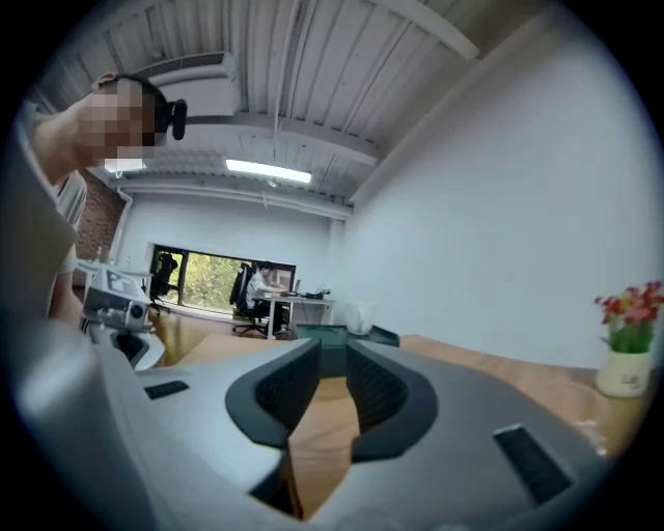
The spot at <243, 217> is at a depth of 10.3 feet.
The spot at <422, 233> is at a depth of 4.3 feet.
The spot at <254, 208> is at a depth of 10.6 feet.
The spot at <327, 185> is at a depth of 10.2 feet.
